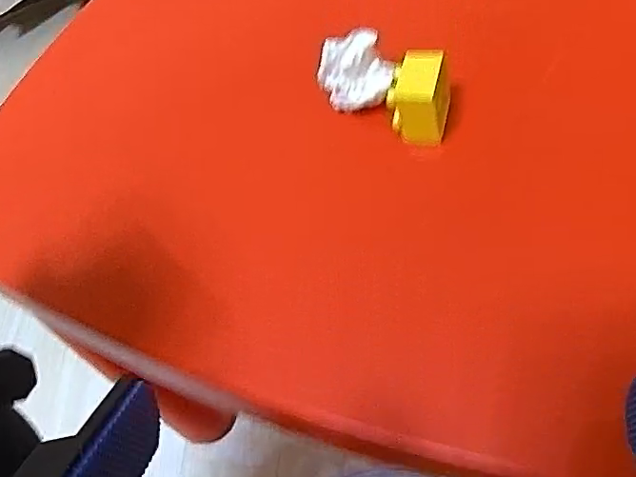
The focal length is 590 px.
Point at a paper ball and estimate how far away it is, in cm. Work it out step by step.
Position in the image: (350, 70)
Edges: (318, 83), (389, 60)
Size in pixels = √((389 - 318)² + (83 - 60)²) = 75 px
True size ≈ 3.9 cm
Depth = focal length × true size / size in pixels = 590 × 3.9 / 75 = 30.7 cm
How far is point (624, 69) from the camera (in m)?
0.295
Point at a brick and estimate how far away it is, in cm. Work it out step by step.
Position in the image: (422, 95)
Edges: (417, 49), (417, 145)
Size in pixels = 145 - 49 = 96 px
True size ≈ 4.7 cm
Depth = focal length × true size / size in pixels = 590 × 4.7 / 96 = 28.9 cm
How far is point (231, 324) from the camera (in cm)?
25.0
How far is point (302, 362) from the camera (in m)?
0.233
